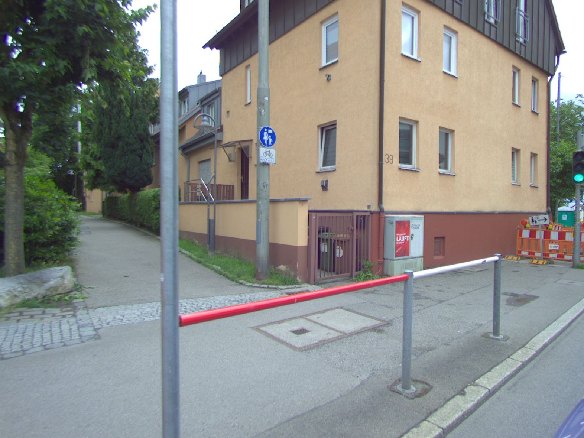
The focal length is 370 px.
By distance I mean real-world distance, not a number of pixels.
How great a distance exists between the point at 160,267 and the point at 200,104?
742cm

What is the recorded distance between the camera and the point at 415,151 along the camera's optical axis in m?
9.59

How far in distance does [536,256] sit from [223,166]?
11953 millimetres

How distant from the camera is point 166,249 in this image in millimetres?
10753

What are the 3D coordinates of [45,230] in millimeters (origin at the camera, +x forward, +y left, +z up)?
(7328, 4827, -225)

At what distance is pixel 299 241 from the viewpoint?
742 centimetres

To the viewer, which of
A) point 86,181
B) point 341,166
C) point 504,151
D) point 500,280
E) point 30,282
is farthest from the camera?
point 86,181

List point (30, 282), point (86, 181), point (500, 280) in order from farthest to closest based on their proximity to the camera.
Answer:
1. point (86, 181)
2. point (500, 280)
3. point (30, 282)

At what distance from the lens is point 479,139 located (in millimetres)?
11199

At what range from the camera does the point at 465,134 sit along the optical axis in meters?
10.7

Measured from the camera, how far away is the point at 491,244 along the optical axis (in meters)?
11.7

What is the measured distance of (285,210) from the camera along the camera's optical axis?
25.3ft

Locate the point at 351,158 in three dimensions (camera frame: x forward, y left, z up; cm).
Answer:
(916, -150, 144)

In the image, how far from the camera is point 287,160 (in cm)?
1142

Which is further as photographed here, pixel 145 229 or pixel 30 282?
pixel 145 229

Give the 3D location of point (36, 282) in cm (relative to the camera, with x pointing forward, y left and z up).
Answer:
(560, 380, -91)

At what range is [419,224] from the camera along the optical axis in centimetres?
893

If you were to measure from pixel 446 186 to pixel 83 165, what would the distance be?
1831 cm

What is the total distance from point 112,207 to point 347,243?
1669 centimetres

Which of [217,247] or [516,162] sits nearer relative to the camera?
[217,247]

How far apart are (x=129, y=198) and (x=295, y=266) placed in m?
11.7

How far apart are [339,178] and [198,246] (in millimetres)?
4694
